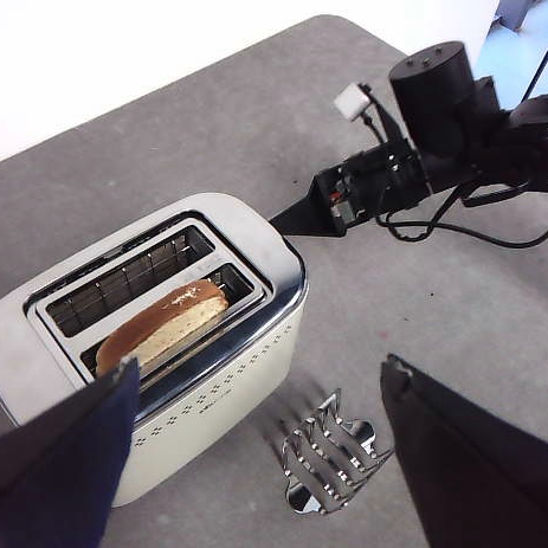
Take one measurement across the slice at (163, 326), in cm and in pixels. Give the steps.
Physical span: about 9.9 cm
Edges: (98, 373), (218, 288)
Span in pixels = sqrt((218 - 98)^2 + (373 - 288)^2) = 147 px
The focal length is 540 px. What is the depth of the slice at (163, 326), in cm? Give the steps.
Distance from the camera = focal length * physical span / span in pixels = 540 * 9.9 / 147 = 36.4 cm
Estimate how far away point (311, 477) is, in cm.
52.6
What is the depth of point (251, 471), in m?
0.527
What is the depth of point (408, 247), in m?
0.703
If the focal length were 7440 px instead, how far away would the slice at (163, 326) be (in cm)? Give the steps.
Distance from the camera = focal length * physical span / span in pixels = 7440 * 9.9 / 147 = 501.1 cm
